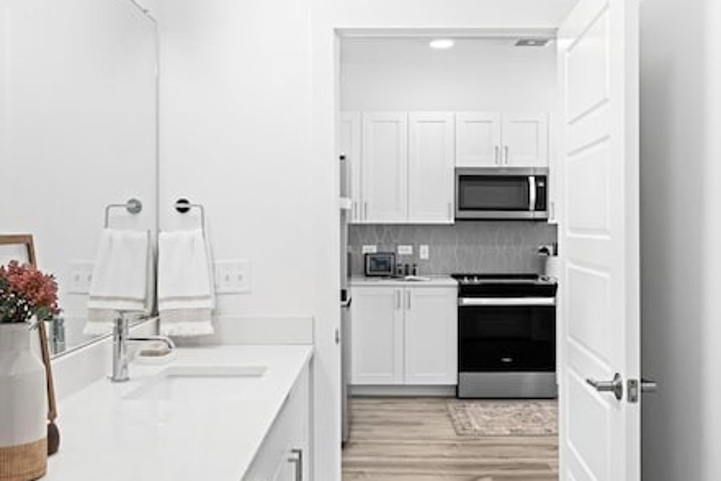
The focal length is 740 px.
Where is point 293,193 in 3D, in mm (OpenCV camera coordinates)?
(-243, -170, 2706)

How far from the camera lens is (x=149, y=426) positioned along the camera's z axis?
1.69m

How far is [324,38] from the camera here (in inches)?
105

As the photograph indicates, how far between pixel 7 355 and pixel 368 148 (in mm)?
4392

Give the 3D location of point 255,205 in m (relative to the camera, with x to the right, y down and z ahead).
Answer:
(-0.38, -0.13, 2.72)

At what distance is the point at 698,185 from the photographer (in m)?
1.81

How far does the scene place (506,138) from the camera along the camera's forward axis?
5.58 meters

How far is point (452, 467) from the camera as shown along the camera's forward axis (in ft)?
13.0

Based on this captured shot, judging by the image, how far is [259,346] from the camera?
270 centimetres

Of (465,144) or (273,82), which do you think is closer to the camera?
(273,82)

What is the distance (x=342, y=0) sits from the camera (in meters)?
2.67

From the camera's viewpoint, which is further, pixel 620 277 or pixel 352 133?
pixel 352 133

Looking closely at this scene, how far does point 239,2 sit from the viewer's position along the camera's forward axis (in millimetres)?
2682

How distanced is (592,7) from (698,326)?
0.90 metres

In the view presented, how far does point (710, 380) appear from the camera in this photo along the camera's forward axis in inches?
69.6

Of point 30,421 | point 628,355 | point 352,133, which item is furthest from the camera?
point 352,133

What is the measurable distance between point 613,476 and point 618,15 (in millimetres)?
1120

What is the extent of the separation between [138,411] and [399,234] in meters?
4.26

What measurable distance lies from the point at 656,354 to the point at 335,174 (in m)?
1.24

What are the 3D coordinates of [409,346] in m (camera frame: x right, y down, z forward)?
(0.36, 0.76, 5.41)

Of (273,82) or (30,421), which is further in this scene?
(273,82)

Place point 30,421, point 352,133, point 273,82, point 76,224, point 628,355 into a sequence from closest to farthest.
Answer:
point 30,421, point 628,355, point 76,224, point 273,82, point 352,133

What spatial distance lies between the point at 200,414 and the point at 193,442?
0.23 metres
